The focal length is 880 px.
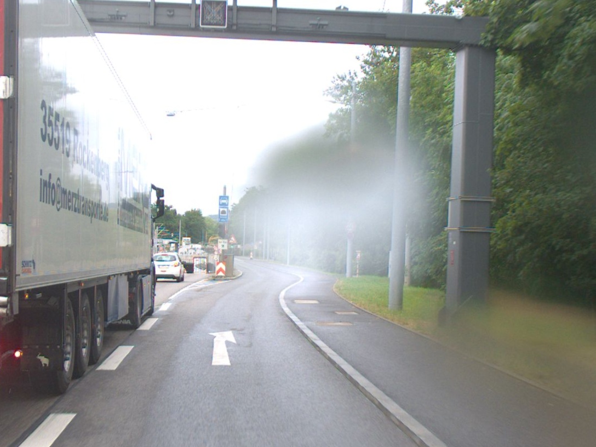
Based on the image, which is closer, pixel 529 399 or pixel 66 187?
pixel 66 187

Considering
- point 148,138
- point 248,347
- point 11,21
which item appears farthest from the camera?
point 148,138

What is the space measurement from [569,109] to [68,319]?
363 inches

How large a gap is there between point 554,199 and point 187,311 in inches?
394

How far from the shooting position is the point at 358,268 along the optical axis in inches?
2150

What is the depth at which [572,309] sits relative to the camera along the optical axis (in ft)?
71.2

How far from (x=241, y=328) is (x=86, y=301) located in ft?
23.9

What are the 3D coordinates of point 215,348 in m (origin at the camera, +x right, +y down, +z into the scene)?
(-1.31, 1.89, 13.88)

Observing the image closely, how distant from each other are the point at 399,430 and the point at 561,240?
12.2 meters

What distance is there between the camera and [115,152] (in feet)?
40.8

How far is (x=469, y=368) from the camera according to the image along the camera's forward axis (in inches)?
455

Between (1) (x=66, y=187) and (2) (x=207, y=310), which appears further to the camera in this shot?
(2) (x=207, y=310)

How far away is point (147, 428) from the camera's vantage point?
7.54 metres

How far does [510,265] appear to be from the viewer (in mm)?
24518

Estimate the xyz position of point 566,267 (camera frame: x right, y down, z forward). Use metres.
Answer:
(5.71, 0.89, 19.34)

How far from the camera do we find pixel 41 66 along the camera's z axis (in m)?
7.27

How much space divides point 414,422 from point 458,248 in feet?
31.5

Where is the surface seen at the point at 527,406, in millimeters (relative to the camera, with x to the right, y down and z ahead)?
(2224, 1696, 8727)

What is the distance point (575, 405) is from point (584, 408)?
0.41 ft

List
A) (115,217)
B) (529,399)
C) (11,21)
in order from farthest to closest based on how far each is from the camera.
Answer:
(115,217), (529,399), (11,21)

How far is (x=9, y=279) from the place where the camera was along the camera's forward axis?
6.10 meters

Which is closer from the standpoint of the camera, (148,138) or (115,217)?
(115,217)

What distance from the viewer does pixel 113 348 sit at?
536 inches
